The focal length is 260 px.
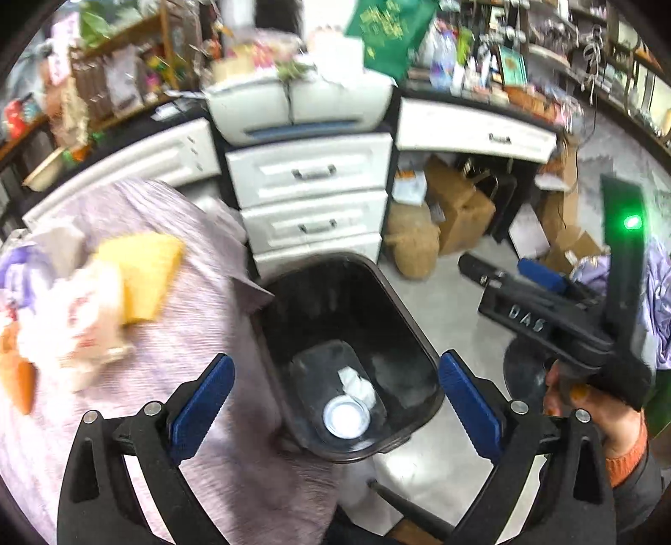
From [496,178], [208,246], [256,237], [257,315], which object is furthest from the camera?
[496,178]

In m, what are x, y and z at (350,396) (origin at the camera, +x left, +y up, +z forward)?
(-0.034, -0.278, 0.538)

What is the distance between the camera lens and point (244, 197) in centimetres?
66.0

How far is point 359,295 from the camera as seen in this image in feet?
1.531

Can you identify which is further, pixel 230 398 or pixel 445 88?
pixel 445 88

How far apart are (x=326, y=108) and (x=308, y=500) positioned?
65.4 cm

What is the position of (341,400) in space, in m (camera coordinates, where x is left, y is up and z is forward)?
(-0.012, -0.274, 0.509)

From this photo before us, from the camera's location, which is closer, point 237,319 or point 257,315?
point 237,319

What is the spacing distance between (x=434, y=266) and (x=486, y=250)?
41.8cm

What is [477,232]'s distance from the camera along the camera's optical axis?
108.0 centimetres

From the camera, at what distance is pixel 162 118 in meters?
0.449

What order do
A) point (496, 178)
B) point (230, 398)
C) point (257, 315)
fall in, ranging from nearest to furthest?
1. point (230, 398)
2. point (257, 315)
3. point (496, 178)

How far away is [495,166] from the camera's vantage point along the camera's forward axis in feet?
3.329

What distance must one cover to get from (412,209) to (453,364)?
96.8 centimetres

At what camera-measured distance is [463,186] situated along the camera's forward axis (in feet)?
3.067

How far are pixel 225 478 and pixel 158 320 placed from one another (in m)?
0.124

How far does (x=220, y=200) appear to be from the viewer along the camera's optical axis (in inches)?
25.67

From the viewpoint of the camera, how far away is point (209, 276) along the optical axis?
0.190 m

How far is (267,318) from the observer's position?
1.412ft

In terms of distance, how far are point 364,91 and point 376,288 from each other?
16.99 inches

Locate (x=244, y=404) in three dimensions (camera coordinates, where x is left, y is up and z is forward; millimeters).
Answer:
(62, -89, 151)

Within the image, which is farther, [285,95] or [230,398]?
[285,95]

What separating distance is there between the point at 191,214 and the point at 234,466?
23.9 centimetres
